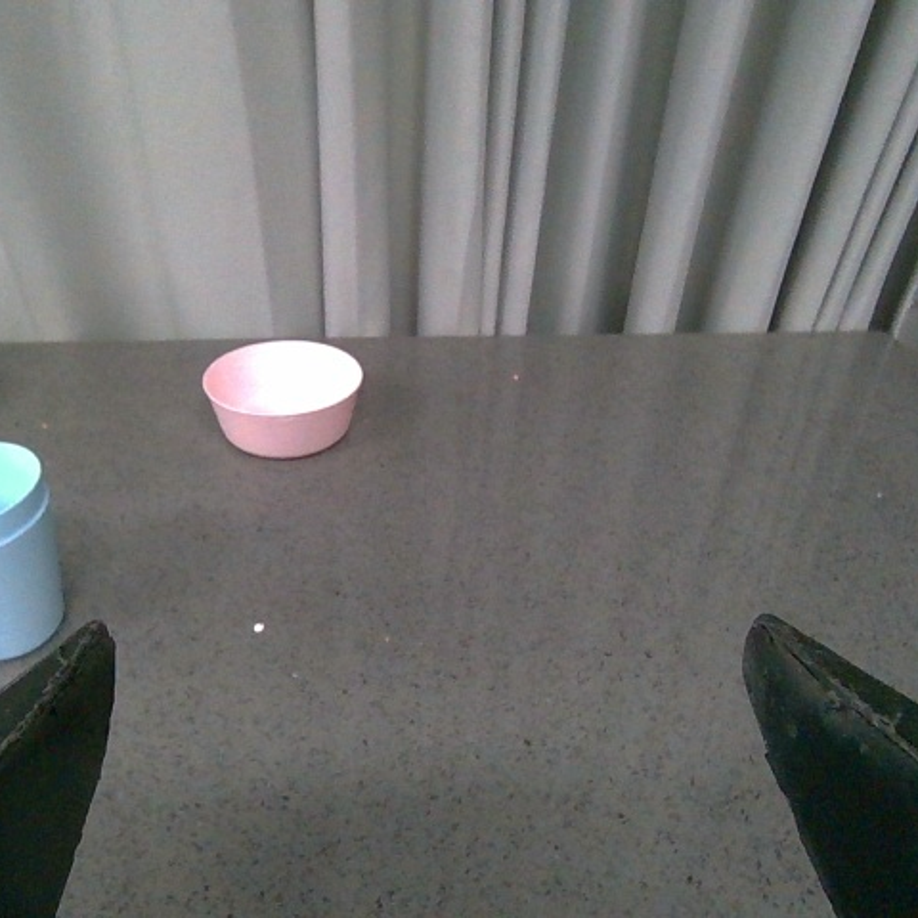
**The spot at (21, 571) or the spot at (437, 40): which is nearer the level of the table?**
The spot at (21, 571)

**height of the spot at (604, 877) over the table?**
Approximately 0 mm

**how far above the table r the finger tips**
Approximately 234 mm

